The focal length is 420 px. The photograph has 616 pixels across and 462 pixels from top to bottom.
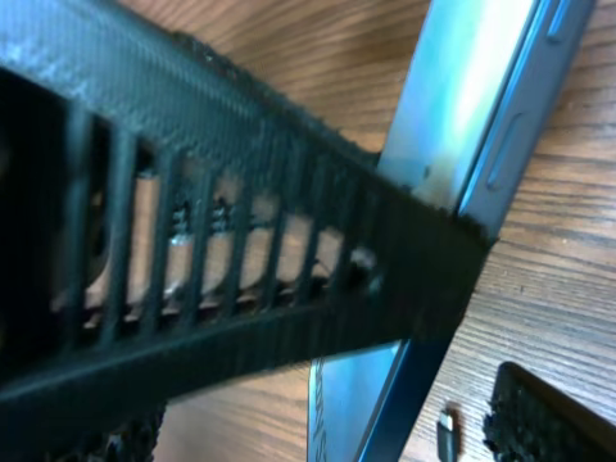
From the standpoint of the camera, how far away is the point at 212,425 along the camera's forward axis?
1.174 ft

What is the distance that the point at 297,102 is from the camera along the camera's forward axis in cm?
25.5

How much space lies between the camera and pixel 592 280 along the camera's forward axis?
6.48 inches

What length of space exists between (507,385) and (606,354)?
4.54 inches

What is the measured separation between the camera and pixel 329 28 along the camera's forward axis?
0.235 meters

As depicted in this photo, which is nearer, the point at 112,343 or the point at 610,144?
the point at 112,343

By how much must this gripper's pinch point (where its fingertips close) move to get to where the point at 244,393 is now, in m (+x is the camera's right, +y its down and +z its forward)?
(-0.054, 0.090, 0.228)

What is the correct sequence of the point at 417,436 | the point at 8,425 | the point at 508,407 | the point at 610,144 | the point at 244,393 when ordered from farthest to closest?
the point at 244,393
the point at 417,436
the point at 610,144
the point at 508,407
the point at 8,425

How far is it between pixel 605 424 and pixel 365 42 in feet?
0.678

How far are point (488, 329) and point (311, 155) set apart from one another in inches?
7.00

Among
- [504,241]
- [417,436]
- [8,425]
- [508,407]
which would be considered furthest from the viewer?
[417,436]

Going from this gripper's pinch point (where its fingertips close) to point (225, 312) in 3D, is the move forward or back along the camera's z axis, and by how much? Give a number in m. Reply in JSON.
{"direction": "back", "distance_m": 0.037}

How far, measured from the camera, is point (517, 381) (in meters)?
0.080

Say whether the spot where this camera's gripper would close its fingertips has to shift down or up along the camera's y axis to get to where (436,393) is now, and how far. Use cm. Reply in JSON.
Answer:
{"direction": "down", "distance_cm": 5.2}

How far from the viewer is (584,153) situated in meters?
0.162

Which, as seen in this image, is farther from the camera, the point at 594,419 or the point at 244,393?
the point at 244,393

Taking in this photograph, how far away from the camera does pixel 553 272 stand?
0.174m

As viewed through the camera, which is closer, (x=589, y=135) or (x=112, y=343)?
(x=112, y=343)

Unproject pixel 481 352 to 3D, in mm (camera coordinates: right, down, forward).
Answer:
(85, 59, 198)

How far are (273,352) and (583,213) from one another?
0.160 meters

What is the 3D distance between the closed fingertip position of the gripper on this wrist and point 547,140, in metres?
0.142

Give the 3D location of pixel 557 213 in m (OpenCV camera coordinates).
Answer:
(0.106, -0.007, 0.171)

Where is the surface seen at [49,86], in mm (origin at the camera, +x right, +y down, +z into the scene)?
(-26, -14, 43)

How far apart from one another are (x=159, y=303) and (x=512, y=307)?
0.174m

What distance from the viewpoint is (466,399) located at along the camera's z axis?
8.11 inches

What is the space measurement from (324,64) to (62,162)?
0.210m

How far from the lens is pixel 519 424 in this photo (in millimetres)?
80
